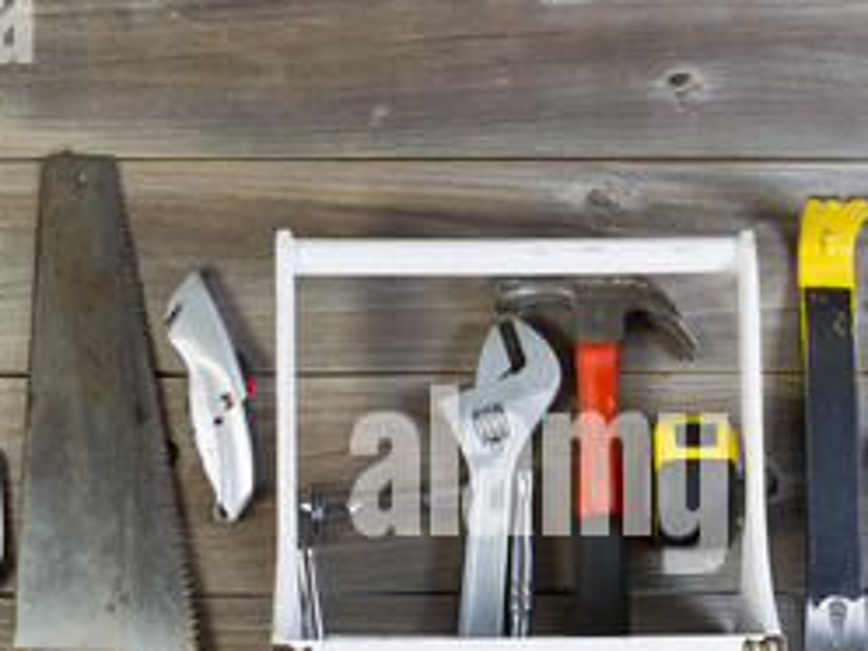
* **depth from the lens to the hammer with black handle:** 85.2 cm
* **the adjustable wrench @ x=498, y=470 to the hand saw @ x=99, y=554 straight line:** 25.6 cm
